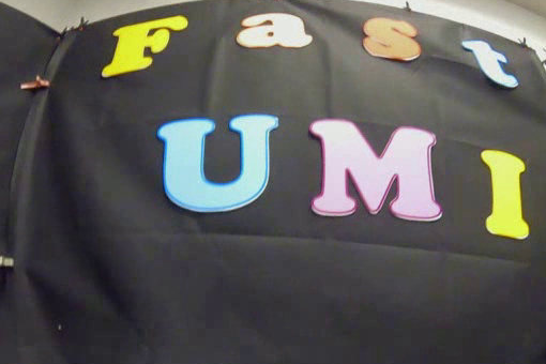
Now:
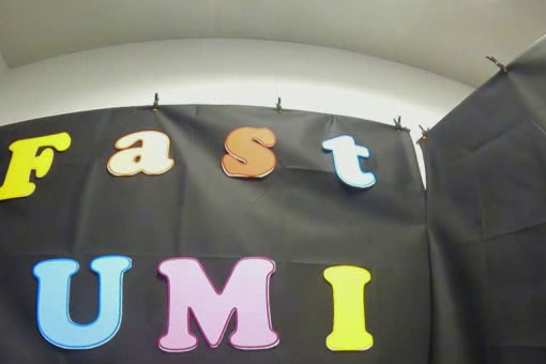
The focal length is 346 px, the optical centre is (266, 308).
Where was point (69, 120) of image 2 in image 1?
[179, 8]
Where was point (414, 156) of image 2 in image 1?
[545, 74]
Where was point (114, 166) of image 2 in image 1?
[244, 39]
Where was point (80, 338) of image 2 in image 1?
[218, 199]
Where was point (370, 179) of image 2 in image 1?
[513, 81]
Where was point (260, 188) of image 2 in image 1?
[408, 70]
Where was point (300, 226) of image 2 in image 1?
[453, 108]
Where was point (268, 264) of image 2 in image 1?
[427, 136]
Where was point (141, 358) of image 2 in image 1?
[290, 222]
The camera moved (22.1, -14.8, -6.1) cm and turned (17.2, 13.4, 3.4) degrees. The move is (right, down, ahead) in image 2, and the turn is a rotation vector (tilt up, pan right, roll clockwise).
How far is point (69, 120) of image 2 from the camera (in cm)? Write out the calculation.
In image 1: (179, 8)
Lens distortion: too large to triangulate
Estimated depth ≈ 104.1 cm
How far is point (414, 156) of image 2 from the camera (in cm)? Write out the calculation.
In image 1: (545, 74)
Lens distortion: too large to triangulate
Estimated depth ≈ 118.6 cm
